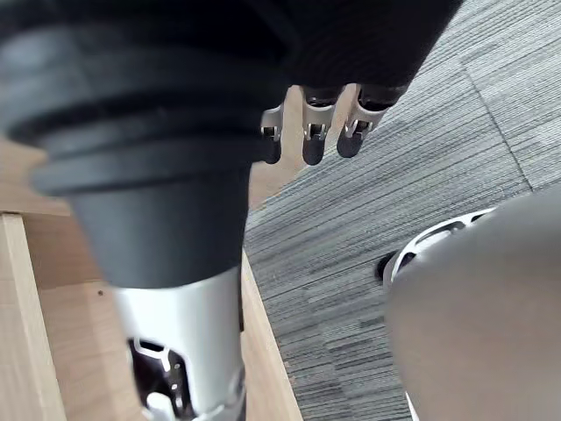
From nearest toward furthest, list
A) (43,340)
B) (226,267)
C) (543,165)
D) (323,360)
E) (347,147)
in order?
(226,267)
(347,147)
(43,340)
(543,165)
(323,360)

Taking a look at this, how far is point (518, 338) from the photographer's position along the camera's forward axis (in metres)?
0.128

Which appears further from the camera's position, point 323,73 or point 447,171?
point 447,171

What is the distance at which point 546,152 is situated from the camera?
45.8cm

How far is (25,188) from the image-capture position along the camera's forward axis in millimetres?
264

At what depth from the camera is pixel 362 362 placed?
563mm

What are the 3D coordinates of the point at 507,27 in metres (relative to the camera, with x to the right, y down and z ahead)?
(0.457, -0.381, 0.492)

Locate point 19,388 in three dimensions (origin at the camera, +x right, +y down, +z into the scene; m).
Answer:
(-0.214, 0.140, 0.213)

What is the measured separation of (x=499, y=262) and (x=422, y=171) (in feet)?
1.453

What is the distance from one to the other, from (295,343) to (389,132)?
527mm

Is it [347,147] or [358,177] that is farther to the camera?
[358,177]

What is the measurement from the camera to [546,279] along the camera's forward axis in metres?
0.125

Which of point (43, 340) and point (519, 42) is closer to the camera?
point (43, 340)

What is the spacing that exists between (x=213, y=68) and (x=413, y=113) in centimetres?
62.5

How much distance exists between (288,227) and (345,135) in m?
0.494

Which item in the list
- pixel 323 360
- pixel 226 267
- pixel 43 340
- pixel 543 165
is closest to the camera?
pixel 226 267

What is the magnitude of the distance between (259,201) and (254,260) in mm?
156

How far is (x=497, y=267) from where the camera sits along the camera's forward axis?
5.96 inches

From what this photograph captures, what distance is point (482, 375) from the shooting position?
0.141 meters

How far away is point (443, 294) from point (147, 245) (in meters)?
0.198

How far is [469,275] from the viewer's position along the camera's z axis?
6.57 inches

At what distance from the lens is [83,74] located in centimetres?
3.7

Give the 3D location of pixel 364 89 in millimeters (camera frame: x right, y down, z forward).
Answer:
(34, -50, 99)
